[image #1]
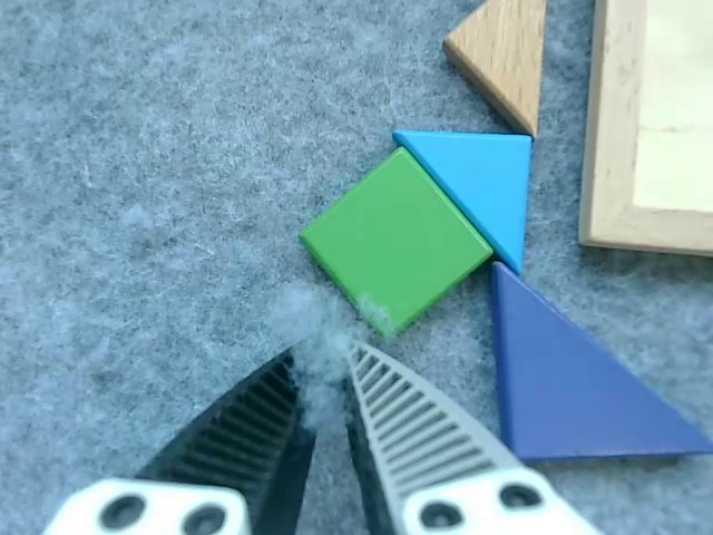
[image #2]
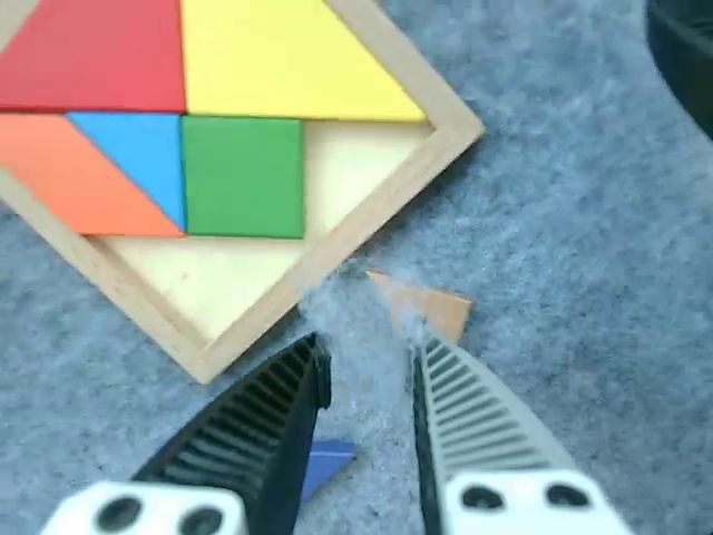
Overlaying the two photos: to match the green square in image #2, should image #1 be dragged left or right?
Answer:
left
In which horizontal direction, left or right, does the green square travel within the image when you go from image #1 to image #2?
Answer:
left
